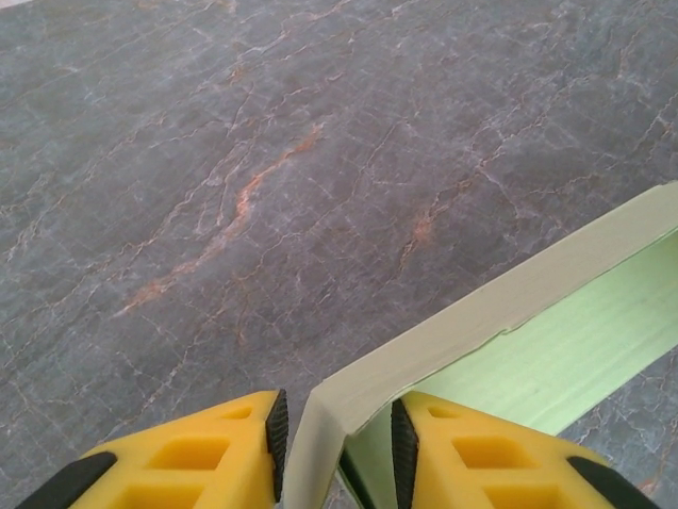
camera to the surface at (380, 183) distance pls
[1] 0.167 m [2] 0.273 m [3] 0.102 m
[2] 0.273 m
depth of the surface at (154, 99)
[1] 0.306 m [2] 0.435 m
[1] 0.306 m
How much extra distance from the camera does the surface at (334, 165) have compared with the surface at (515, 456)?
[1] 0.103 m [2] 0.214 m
[2] 0.214 m
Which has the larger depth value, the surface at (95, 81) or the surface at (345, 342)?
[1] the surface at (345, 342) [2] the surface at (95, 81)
[2] the surface at (95, 81)
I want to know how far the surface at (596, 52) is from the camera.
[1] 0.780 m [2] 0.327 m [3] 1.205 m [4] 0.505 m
[2] 0.327 m
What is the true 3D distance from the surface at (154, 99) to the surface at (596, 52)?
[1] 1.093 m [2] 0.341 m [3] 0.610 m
[2] 0.341 m
